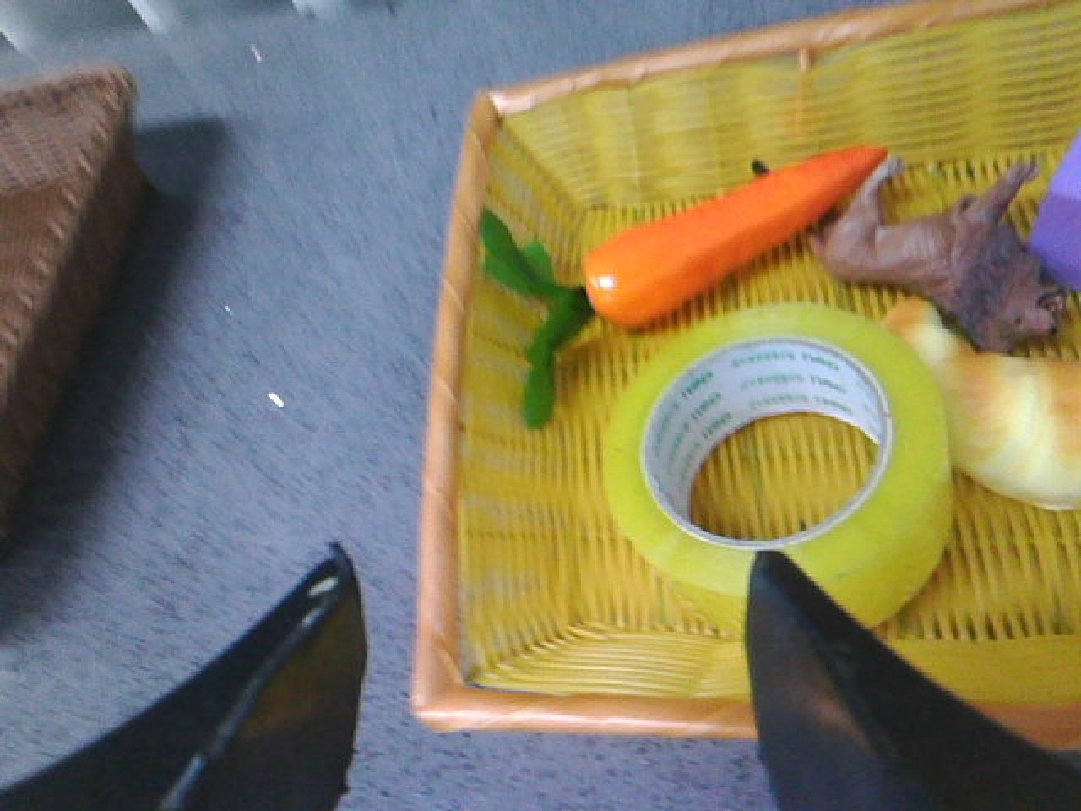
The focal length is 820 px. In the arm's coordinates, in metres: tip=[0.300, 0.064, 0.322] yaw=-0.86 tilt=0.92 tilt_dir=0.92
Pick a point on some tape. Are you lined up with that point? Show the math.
Tape: at (745, 367)
Going straight down, the gripper lands at: (685, 740)
Gap right in the picture: about 0.035 m
Gap up in the picture: about 0.127 m
Picture right, in the arm's axes = (cos(yaw), sin(yaw)) = (cos(-0.86), sin(-0.86)) = (0.652, -0.758)
Picture up, in the arm's axes = (-sin(yaw), cos(yaw)) = (0.758, 0.652)
Move = gap right * picture right + gap up * picture up = 0.035 * (0.652, -0.758) + 0.127 * (0.758, 0.652) = (0.119, 0.056) m
New position = tip + move = (0.300, 0.064) + (0.119, 0.056) = (0.419, 0.120) m
Distance to move = sqrt(0.119^2 + 0.056^2) = 0.132 m
Lined up (within 0.02 m)? 0.132 >= 0.02, so no
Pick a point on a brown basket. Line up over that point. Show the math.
Brown basket: at (73, 185)
Going straight down, the gripper lands at: (685, 740)
Gap right in the picture: about -0.285 m
Gap up in the picture: about 0.287 m
Picture right, in the arm's axes = (cos(yaw), sin(yaw)) = (cos(-0.86), sin(-0.86)) = (0.652, -0.758)
Picture up, in the arm's axes = (-sin(yaw), cos(yaw)) = (0.758, 0.652)
Move = gap right * picture right + gap up * picture up = -0.285 * (0.652, -0.758) + 0.287 * (0.758, 0.652) = (0.032, 0.403) m
New position = tip + move = (0.300, 0.064) + (0.032, 0.403) = (0.332, 0.467) m
Distance to move = sqrt(0.032^2 + 0.403^2) = 0.404 m
Lined up before moving (within 0.02 m)? 0.404 >= 0.02, so no
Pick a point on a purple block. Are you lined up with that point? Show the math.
Purple block: at (1056, 228)
Going straight down, the gripper lands at: (685, 740)
Gap right in the picture: about 0.153 m
Gap up in the picture: about 0.167 m
Picture right, in the arm's axes = (cos(yaw), sin(yaw)) = (cos(-0.86), sin(-0.86)) = (0.652, -0.758)
Picture up, in the arm's axes = (-sin(yaw), cos(yaw)) = (0.758, 0.652)
Move = gap right * picture right + gap up * picture up = 0.153 * (0.652, -0.758) + 0.167 * (0.758, 0.652) = (0.226, -0.007) m
New position = tip + move = (0.300, 0.064) + (0.226, -0.007) = (0.526, 0.057) m
Distance to move = sqrt(0.226^2 + (-0.007)^2) = 0.226 m
Lined up (within 0.02 m)? 0.226 >= 0.02, so no
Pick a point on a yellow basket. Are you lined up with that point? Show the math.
Yellow basket: at (549, 629)
Going straight down, the gripper lands at: (685, 740)
Gap right in the picture: about -0.049 m
Gap up in the picture: about 0.045 m
Picture right, in the arm's axes = (cos(yaw), sin(yaw)) = (cos(-0.86), sin(-0.86)) = (0.652, -0.758)
Picture up, in the arm's axes = (-sin(yaw), cos(yaw)) = (0.758, 0.652)
Move = gap right * picture right + gap up * picture up = -0.049 * (0.652, -0.758) + 0.045 * (0.758, 0.652) = (0.002, 0.066) m
New position = tip + move = (0.300, 0.064) + (0.002, 0.066) = (0.302, 0.130) m
Distance to move = sqrt(0.002^2 + 0.066^2) = 0.066 m
Lined up (within 0.02 m)? 0.066 >= 0.02, so no
